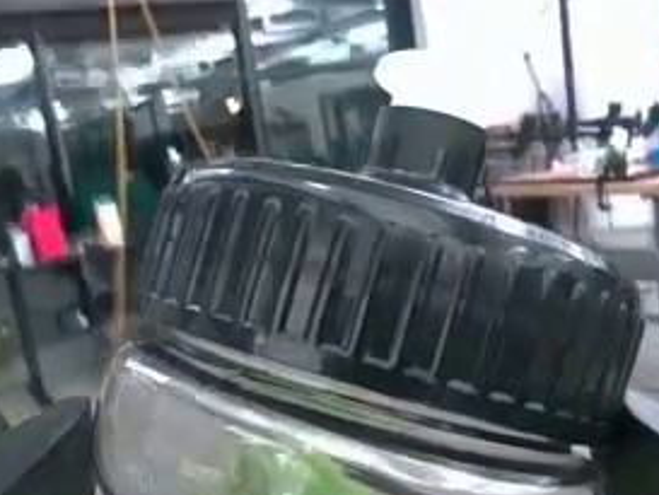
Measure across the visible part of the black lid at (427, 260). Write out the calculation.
True size ≈ 5.5 cm
Edges: (176, 183), (642, 327)
Apparent size = sqrt((642 - 176)^2 + (327 - 183)^2) = 488 px
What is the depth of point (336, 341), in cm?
7.8
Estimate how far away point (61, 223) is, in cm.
405.7
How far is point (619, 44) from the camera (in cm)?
379.5
